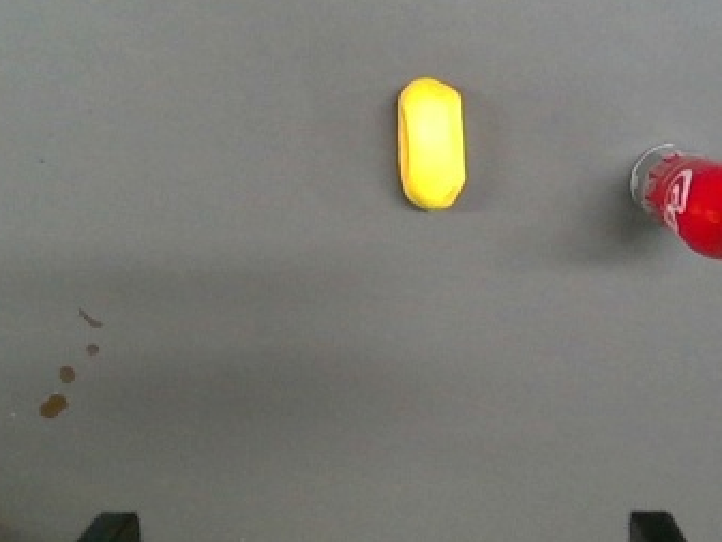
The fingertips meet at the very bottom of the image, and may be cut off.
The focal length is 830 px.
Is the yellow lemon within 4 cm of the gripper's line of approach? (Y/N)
N
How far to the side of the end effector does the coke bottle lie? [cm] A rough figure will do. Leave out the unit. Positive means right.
16
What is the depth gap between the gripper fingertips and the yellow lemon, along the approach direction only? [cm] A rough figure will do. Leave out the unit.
36
